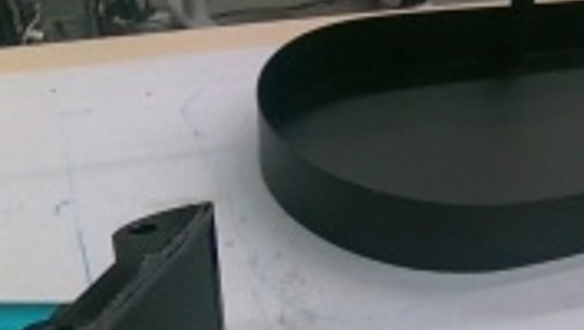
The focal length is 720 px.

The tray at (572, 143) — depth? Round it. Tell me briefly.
Maybe 31 cm.

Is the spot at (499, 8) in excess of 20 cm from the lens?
Yes.

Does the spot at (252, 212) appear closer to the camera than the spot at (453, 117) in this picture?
Yes.

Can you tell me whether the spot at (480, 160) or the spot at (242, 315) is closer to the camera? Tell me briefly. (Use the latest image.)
Pretty sure it's the spot at (242, 315).

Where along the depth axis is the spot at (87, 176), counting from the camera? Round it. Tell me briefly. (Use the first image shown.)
Maybe 30 cm.

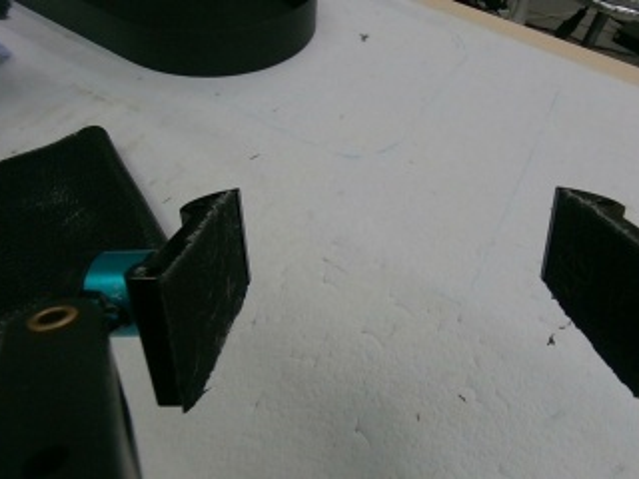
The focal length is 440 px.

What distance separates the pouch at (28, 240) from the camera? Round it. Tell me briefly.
19 cm.

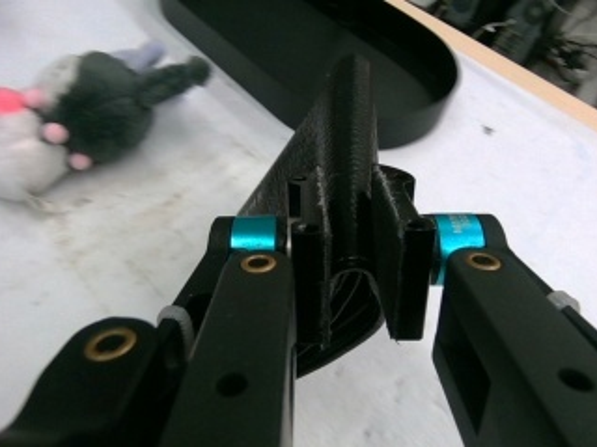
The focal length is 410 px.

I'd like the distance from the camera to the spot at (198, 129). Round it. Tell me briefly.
Depth: 27 cm.

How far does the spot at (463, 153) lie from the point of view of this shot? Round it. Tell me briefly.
I'd estimate 29 cm.

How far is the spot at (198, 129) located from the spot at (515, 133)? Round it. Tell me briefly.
My estimate is 24 cm.

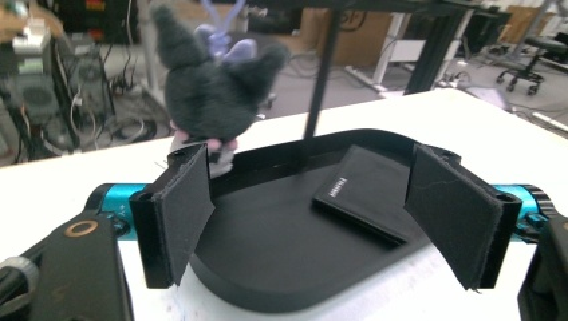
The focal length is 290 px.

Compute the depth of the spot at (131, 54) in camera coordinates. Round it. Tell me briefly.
Looks like 201 cm.

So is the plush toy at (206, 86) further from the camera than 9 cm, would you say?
Yes.

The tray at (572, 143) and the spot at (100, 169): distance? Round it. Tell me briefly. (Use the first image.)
I get 20 cm.

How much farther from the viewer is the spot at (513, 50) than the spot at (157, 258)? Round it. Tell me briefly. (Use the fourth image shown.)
357 cm.

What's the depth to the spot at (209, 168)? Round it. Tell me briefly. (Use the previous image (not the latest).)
The spot at (209, 168) sits about 25 cm away.

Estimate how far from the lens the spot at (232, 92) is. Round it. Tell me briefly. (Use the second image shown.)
It's 27 cm away.

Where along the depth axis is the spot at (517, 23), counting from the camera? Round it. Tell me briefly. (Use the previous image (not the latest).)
Roughly 142 cm.

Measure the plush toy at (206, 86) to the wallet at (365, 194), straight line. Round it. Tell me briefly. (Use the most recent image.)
Roughly 18 cm.

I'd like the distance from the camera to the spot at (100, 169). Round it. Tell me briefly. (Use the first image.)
The camera is 30 cm from the spot at (100, 169).

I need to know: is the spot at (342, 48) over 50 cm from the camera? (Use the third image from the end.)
No.

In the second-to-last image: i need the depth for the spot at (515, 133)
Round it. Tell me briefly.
I'd estimate 31 cm.

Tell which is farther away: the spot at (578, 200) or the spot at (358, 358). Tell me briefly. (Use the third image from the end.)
The spot at (358, 358) sits farther back.

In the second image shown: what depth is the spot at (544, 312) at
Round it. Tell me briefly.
Somewhere near 19 cm.

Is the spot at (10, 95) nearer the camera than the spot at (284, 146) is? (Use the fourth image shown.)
No.

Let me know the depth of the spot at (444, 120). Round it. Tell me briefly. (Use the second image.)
Around 26 cm.

